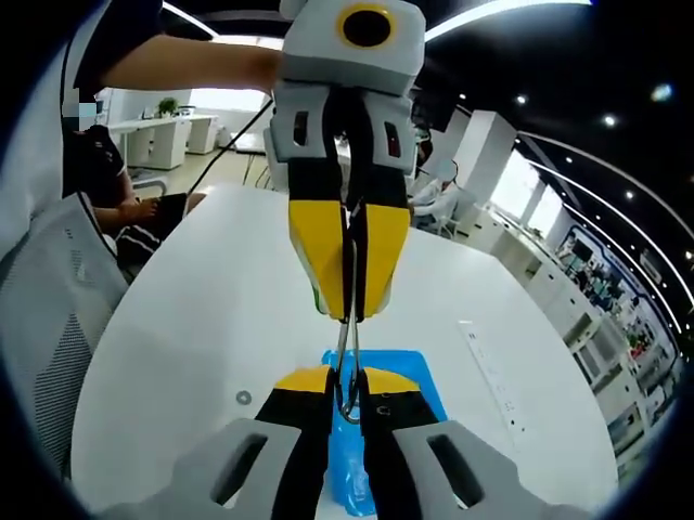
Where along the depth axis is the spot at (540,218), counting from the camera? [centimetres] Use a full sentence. Looking through the camera, the spot at (540,218) is about 417.7 cm away.
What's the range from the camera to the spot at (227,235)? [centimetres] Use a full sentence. Relative to the camera, the spot at (227,235) sits at a depth of 39.4 cm.
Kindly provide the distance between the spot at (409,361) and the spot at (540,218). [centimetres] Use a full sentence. The estimated distance from the spot at (540,218) to the spot at (409,361) is 629.3 cm.
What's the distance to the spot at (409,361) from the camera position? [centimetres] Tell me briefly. The spot at (409,361) is at a depth of 25.4 cm.
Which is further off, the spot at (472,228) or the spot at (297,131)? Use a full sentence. Between the spot at (297,131) and the spot at (472,228), the one that lies farther from the camera is the spot at (472,228).
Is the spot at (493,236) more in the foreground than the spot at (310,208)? No.
